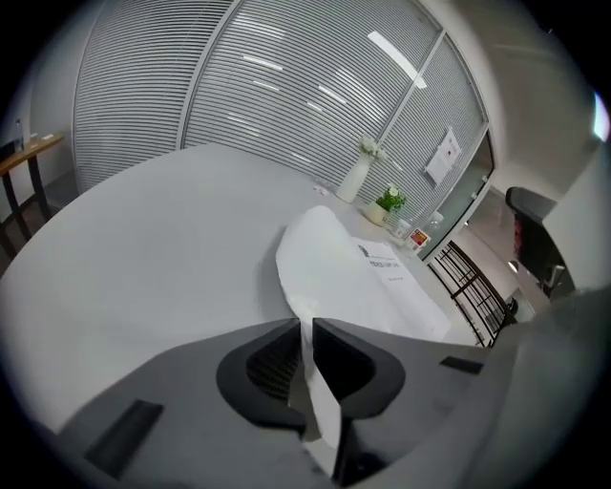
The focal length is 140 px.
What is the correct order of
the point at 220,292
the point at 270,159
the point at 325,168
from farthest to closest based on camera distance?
the point at 325,168
the point at 270,159
the point at 220,292

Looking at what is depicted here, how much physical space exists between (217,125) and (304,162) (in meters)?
0.539

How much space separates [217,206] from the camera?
8.42 inches

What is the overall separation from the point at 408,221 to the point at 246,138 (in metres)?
1.584

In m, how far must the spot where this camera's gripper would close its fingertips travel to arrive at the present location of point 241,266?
0.098

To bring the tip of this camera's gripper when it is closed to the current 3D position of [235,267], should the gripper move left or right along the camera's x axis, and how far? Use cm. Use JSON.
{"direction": "left", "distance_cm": 8.7}

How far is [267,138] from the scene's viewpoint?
677mm

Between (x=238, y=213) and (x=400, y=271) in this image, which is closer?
(x=238, y=213)

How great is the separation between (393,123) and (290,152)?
0.695 m

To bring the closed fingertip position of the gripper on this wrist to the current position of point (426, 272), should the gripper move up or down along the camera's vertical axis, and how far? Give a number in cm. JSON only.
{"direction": "down", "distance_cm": 5.4}

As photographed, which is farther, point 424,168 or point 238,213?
point 424,168

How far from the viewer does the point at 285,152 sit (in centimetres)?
74.7

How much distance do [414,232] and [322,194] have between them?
0.388 metres

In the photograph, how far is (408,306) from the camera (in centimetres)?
22.3

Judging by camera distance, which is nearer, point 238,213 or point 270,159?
point 238,213

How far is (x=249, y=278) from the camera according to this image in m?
0.149

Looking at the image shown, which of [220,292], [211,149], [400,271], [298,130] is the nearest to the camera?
[220,292]

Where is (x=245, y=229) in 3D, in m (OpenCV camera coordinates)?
(-0.090, -0.023, 0.204)

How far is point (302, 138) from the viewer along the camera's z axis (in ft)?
2.341

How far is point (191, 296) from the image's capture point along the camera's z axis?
104 mm

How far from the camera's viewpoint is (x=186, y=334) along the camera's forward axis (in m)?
0.081

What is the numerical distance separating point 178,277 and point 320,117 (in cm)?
93.7

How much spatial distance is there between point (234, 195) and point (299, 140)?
2.231ft

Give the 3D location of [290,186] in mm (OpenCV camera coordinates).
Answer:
(-53, -198, 468)

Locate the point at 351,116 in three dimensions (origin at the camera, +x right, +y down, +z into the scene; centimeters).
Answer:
(26.7, -75.3, 66.0)

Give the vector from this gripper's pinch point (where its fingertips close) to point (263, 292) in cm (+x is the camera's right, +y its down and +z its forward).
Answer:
(-5.2, -0.3, 3.4)

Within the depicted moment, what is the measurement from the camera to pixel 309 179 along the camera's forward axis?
2.461 feet
